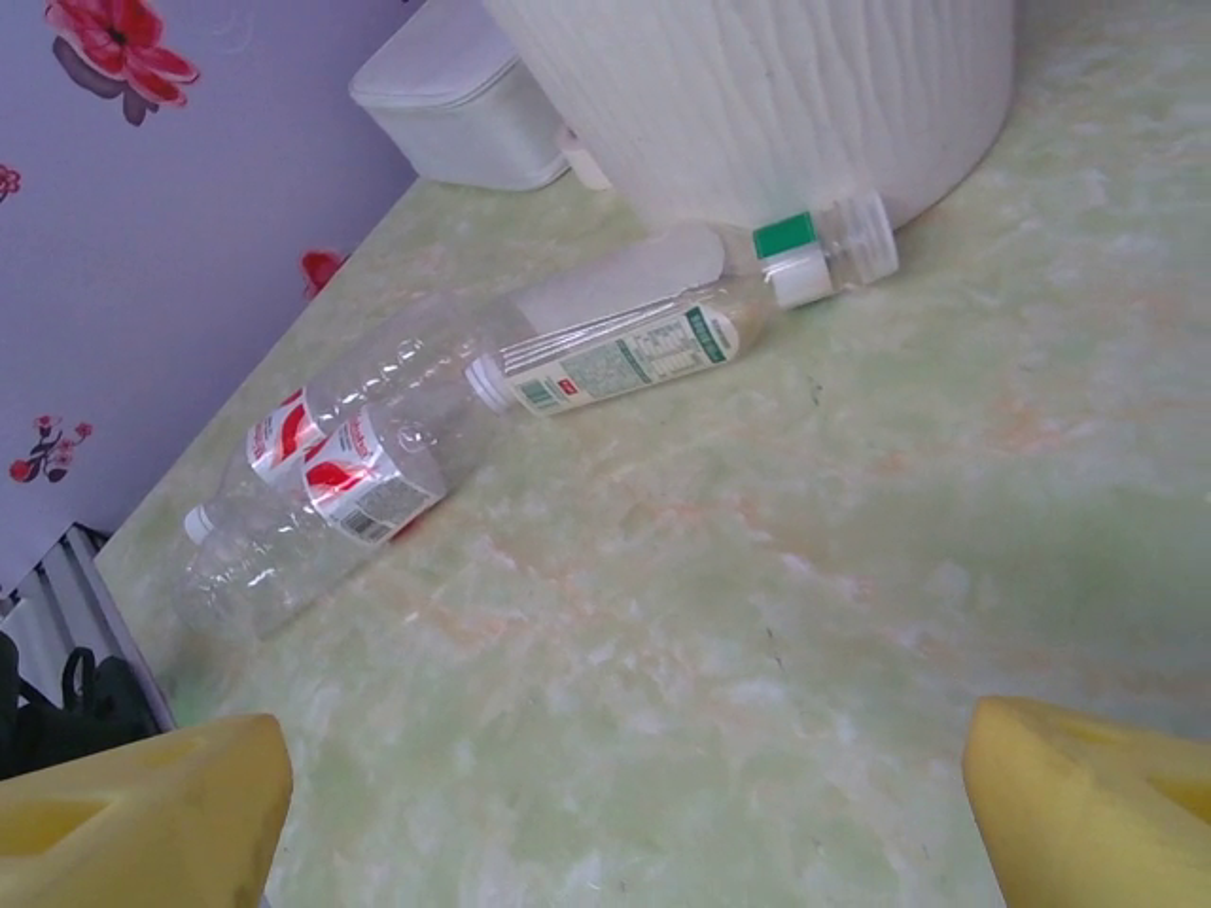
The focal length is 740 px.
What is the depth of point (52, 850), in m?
0.06
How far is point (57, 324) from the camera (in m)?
0.60
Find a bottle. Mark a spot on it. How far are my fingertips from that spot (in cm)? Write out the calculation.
Where the fingertips would meet: at (624, 743), depth ≈ 9.3 cm
Bottle: at (818, 254), depth ≈ 33.3 cm
Ahead = object depth - fingertip depth = 33.3 - 9.3 = 24.0 cm
Right of the fingertips ≈ 9.2 cm
Down from the fingertips ≈ -12.7 cm
Straight-line distance = √(ahead² + right² + down²) = √(24.0² + 9.2² + (-12.7)²) = 28.7 cm
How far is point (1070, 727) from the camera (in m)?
0.08
